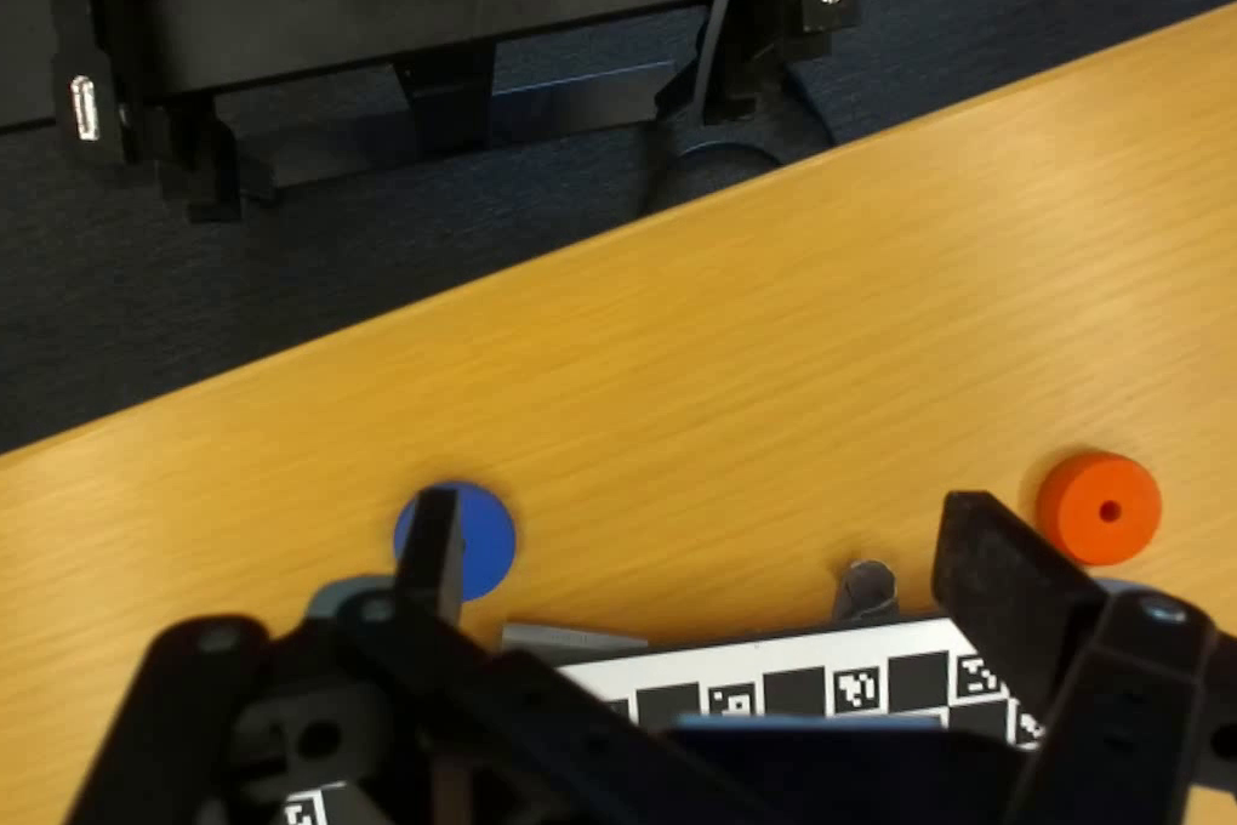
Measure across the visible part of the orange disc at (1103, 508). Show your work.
True span: about 3.9 cm
Edges: (1049, 471), (1149, 541)
Apparent span = sqrt((1149 - 1049)^2 + (541 - 471)^2) = 122 px
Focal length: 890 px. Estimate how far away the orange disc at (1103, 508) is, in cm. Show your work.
Distance from the camera = focal length * true span / apparent span = 890 * 3.9 / 122 = 28.5 cm
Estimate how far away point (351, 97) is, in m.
1.20
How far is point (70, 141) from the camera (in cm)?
26.2
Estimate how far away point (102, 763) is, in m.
0.09
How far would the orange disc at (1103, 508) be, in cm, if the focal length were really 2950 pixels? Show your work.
Distance from the camera = focal length * true span / apparent span = 2950 * 3.9 / 122 = 94.3 cm
